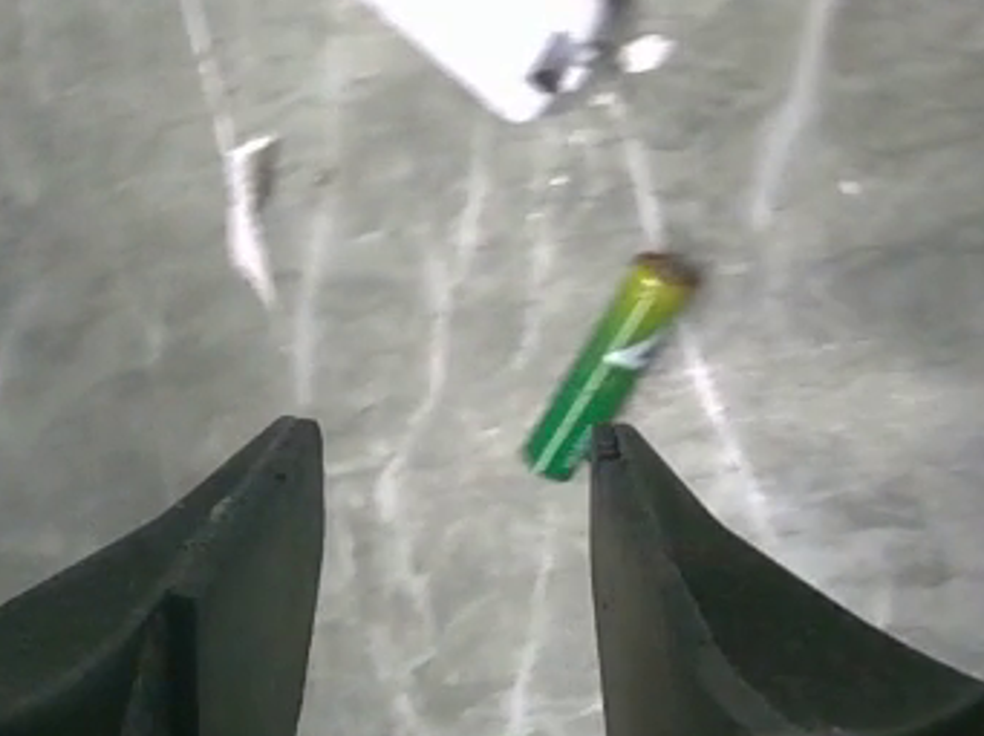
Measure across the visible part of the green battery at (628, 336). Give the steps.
True span: about 4.5 cm
Endpoints: (544, 478), (677, 255)
Span in the image = sqrt((677 - 544)^2 + (478 - 255)^2) = 260 px
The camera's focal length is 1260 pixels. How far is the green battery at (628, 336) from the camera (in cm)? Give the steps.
Distance = focal length * true span / span in the image = 1260 * 4.5 / 260 = 21.8 cm
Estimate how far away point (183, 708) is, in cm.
8.3
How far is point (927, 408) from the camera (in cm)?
19.4
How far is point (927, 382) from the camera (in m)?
0.193
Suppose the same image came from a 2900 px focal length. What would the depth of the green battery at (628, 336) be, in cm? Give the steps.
Distance = focal length * true span / span in the image = 2900 * 4.5 / 260 = 50.2 cm
